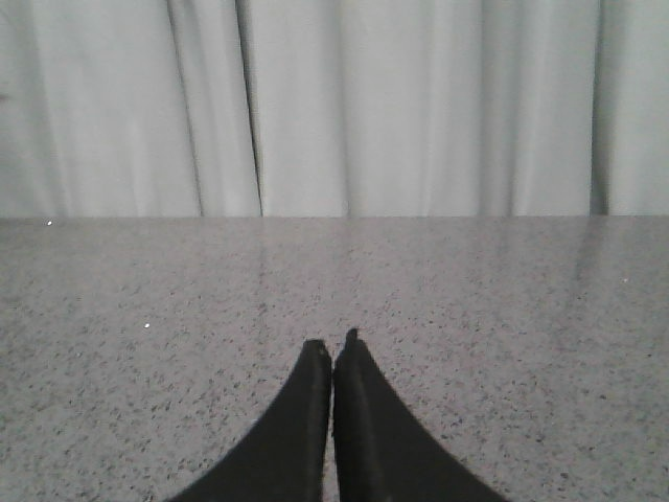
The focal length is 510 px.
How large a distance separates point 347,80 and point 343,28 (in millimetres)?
54

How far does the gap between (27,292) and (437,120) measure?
0.42m

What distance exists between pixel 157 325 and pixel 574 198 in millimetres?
488

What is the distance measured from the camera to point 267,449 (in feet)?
0.24

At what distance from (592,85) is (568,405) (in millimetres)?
424

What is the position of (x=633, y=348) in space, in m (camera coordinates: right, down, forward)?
(0.191, 0.076, 0.333)

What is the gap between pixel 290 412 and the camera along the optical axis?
0.270 ft

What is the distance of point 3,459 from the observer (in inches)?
9.51

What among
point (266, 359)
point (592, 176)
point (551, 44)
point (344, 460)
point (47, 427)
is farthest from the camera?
point (592, 176)

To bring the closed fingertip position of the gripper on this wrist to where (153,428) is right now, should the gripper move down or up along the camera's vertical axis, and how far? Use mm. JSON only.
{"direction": "down", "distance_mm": 67}

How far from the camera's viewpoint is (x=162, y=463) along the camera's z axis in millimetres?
238

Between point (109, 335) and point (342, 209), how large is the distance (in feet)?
1.04

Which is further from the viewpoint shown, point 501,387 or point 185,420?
point 501,387

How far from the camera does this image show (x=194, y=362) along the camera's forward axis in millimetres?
318

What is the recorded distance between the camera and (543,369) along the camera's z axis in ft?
1.02

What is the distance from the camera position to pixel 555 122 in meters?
0.58

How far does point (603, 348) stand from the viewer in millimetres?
333

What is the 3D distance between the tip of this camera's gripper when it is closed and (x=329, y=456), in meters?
0.02

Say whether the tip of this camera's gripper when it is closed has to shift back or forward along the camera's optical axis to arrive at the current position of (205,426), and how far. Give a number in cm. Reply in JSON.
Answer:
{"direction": "forward", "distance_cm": 14.6}

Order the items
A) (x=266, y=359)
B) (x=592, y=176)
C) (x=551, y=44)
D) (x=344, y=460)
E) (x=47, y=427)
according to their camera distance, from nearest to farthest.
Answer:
(x=344, y=460)
(x=47, y=427)
(x=266, y=359)
(x=551, y=44)
(x=592, y=176)

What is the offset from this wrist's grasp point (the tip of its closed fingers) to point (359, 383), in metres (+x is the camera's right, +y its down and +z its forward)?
(0.005, -0.006, -0.025)

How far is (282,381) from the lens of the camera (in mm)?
298

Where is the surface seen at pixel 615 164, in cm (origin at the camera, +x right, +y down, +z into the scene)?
(32.9, -7.7, 61.2)

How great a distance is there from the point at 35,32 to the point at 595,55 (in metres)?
0.60

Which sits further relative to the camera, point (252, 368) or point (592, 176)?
point (592, 176)

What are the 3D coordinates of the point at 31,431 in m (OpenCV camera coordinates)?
(-0.152, 0.100, 0.260)
